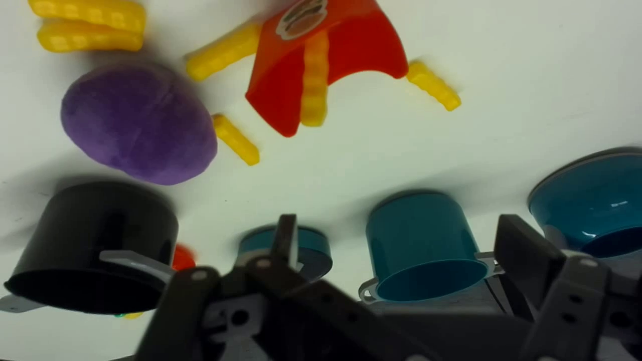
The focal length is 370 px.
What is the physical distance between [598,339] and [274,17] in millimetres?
208

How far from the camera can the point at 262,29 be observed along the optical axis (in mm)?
217

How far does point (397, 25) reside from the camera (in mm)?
233

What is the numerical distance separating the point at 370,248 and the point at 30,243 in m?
0.304

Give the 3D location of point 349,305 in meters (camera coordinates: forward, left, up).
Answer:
(0.090, -0.007, -0.030)

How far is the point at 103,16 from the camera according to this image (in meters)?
0.200

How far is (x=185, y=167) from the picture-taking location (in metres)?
0.231

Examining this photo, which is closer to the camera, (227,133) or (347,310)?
(347,310)

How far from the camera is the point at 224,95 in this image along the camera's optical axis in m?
0.265

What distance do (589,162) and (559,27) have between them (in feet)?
0.589

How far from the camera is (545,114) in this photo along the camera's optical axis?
1.031 ft

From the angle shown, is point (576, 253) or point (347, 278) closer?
point (576, 253)

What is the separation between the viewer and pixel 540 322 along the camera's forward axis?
8.1 cm

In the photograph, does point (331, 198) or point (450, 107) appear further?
point (331, 198)

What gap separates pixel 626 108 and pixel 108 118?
1.307ft

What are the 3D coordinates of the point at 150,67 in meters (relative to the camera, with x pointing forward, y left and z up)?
(0.222, 0.104, 0.069)

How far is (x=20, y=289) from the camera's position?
299 mm
